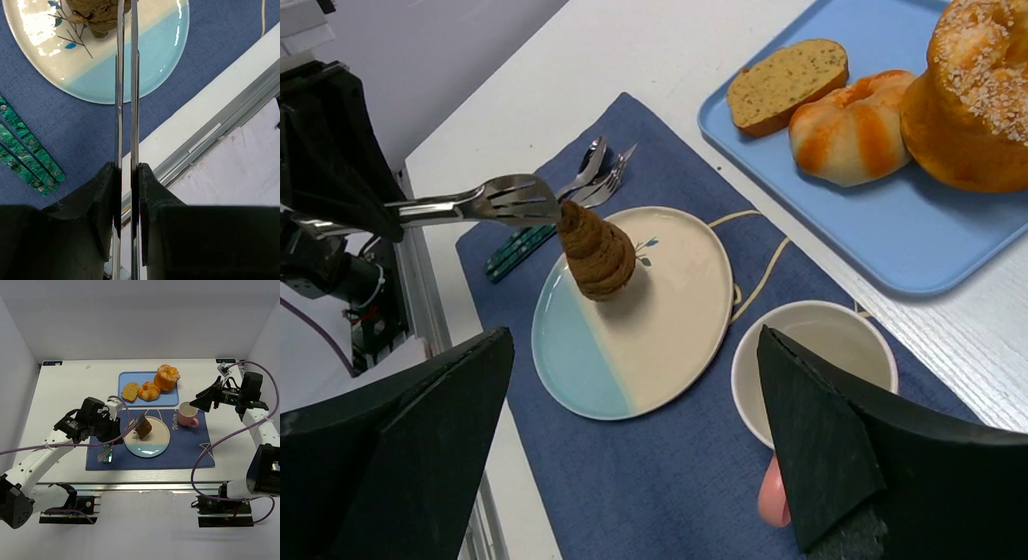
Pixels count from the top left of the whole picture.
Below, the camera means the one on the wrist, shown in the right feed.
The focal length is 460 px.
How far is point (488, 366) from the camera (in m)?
0.125
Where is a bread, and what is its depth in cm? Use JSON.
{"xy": [596, 251], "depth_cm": 37.0}
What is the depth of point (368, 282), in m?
0.615
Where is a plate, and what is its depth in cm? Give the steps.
Location: (677, 310)
Edge pixels: (546, 388), (720, 242)
Size in the image = √((720 − 546)² + (388 − 242)²) = 227 px
Physical size ≈ 20.7 cm
Distance = focal length × physical size ÷ size in the image = 460 × 20.7 ÷ 227 = 41.9 cm
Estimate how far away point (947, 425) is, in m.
0.074
